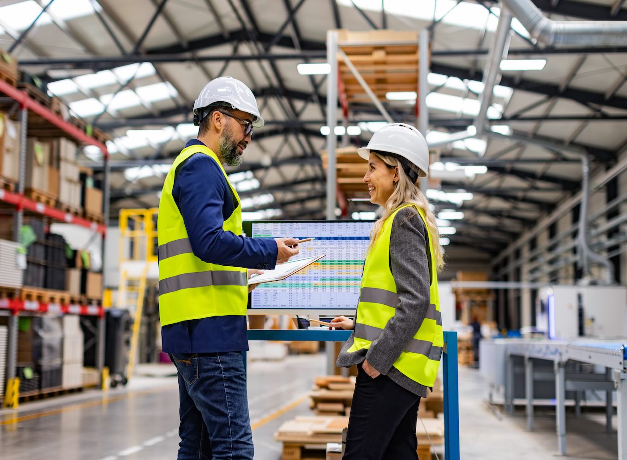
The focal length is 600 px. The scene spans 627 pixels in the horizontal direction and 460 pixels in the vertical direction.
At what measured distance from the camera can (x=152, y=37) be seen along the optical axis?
14.9 meters

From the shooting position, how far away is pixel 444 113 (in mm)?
17688

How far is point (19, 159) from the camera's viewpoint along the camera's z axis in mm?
8016

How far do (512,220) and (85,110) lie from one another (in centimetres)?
2229

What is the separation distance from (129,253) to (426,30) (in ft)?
52.8

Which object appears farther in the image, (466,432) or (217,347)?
(466,432)

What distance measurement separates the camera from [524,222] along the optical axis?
31.0 metres

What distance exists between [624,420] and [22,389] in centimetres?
745

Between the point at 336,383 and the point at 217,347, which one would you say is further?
the point at 336,383

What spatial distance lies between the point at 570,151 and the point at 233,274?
16784mm

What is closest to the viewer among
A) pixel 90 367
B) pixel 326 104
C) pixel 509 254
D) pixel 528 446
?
pixel 528 446

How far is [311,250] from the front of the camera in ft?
12.0

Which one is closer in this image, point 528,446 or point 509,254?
point 528,446

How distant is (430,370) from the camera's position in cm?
234

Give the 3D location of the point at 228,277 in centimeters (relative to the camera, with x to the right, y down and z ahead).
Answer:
(-34, 19, 240)

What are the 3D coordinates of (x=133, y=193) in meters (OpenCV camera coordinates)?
(-7.30, -1.50, 24.50)

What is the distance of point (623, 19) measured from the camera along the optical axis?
11047mm

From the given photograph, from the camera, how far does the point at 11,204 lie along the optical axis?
313 inches

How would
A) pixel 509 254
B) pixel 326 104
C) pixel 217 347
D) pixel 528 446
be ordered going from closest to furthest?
pixel 217 347
pixel 528 446
pixel 326 104
pixel 509 254

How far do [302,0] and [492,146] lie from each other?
957cm

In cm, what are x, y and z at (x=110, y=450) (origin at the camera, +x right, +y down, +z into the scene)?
(-180, 196, 535)

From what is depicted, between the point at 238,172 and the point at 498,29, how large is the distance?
1551 centimetres

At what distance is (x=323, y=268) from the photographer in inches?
143
